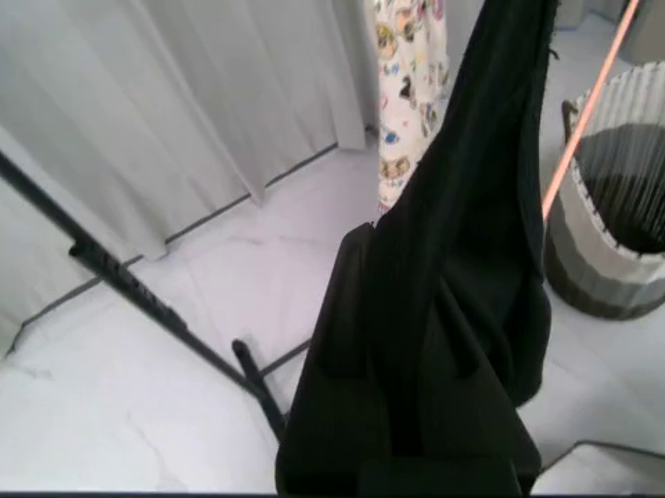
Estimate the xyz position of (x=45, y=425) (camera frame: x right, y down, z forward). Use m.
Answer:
(-0.821, 0.506, 1.293)

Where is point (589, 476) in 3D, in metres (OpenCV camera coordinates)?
(0.439, 0.389, 0.751)

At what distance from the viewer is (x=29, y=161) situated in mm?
1155

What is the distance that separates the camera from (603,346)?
1.095 m

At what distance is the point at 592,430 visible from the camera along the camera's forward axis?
1.006 m

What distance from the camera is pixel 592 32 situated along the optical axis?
5.728ft

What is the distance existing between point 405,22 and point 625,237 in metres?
1.016

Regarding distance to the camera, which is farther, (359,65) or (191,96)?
(359,65)

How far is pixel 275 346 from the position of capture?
4.253 ft

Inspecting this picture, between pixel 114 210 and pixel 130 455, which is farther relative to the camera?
pixel 114 210

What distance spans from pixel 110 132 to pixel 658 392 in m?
1.537

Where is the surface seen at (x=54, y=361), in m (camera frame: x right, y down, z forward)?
(-0.860, 0.351, 1.406)

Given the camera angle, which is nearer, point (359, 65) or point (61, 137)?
point (61, 137)

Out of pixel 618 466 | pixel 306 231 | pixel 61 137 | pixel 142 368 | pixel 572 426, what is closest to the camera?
pixel 618 466

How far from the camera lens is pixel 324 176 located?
5.342ft

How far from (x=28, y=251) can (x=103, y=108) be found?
51.8 centimetres

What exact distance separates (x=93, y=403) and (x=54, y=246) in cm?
49.6

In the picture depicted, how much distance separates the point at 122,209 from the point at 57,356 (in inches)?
19.86

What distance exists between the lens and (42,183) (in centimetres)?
122.0

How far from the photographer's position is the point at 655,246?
1.161 m

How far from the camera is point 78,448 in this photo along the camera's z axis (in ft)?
4.049

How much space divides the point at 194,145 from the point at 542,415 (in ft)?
4.049

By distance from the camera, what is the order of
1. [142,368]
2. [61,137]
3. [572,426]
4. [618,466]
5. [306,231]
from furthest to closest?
1. [306,231]
2. [142,368]
3. [61,137]
4. [572,426]
5. [618,466]
